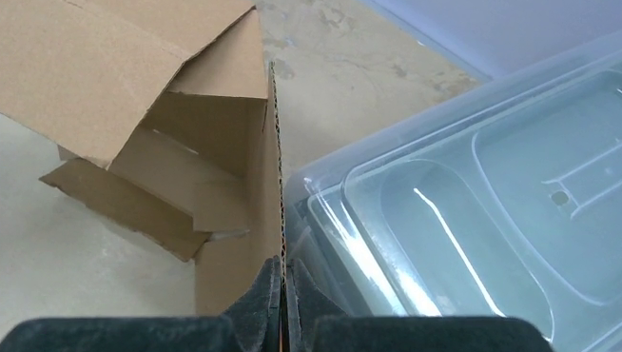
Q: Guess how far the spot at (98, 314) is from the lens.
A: 38.8 centimeters.
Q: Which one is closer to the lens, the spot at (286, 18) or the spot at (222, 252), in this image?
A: The spot at (222, 252).
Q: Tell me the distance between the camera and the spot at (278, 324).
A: 8.7 centimeters.
